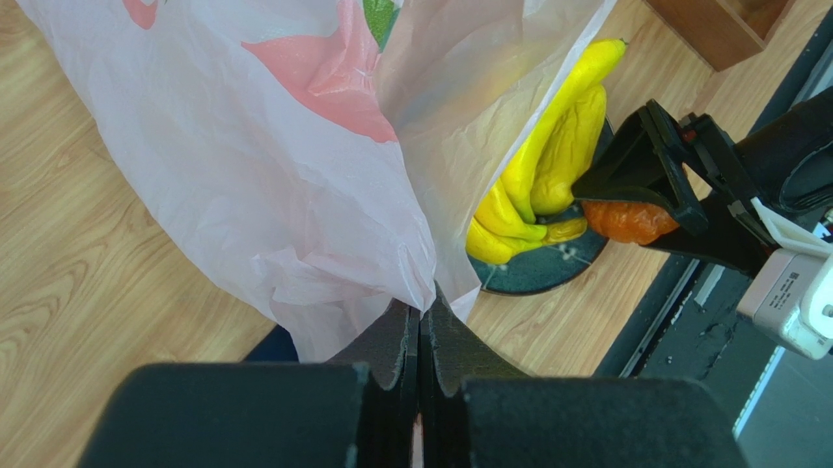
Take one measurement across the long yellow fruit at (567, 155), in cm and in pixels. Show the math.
Physical size ≈ 11.6 cm
Edge pixels: (540, 214), (601, 85)
Apparent size = √((601 − 540)² + (214 − 85)²) = 143 px
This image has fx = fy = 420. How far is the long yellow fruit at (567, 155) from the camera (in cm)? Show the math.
Depth = focal length × physical size ÷ apparent size = 420 × 11.6 ÷ 143 = 34.1 cm
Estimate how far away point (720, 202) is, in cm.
30.7
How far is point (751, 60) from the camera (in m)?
0.463
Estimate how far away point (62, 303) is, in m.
0.296
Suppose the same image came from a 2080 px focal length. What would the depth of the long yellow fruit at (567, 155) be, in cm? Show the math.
Depth = focal length × physical size ÷ apparent size = 2080 × 11.6 ÷ 143 = 168.7 cm
